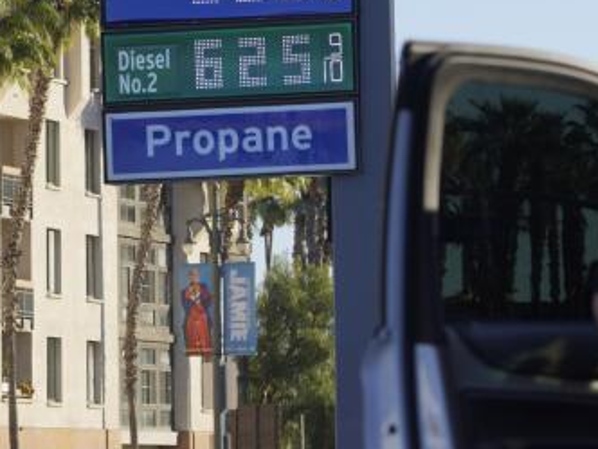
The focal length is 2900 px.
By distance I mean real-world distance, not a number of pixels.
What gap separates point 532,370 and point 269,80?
37.9ft

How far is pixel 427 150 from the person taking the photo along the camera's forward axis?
537 cm

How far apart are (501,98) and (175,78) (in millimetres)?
11475

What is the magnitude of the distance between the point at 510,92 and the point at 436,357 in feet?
2.16

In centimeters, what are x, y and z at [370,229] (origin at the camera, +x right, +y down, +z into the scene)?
(41, 3, 1662)

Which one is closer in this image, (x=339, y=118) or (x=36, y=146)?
(x=339, y=118)

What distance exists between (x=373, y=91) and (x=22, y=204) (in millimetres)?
59527

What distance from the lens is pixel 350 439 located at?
1593cm

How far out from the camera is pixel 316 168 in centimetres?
1673

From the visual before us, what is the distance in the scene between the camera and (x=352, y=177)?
16.9 metres

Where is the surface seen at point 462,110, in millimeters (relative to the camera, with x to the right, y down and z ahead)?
(314, -218, 5576)

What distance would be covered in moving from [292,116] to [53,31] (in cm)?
5314

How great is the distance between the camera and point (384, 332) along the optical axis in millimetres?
5302

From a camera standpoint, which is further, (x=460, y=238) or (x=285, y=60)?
(x=285, y=60)

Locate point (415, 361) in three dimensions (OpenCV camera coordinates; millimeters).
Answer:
(210, 248, 5241)

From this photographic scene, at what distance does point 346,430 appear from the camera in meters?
15.8

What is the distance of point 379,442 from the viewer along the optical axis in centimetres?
531

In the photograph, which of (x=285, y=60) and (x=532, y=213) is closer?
(x=532, y=213)

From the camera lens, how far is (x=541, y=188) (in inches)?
231

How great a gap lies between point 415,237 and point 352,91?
1153 centimetres

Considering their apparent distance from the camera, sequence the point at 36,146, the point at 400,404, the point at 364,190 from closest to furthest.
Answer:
the point at 400,404
the point at 364,190
the point at 36,146

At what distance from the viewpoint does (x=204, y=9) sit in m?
17.0

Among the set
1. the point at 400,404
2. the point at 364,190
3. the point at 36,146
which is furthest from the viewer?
the point at 36,146
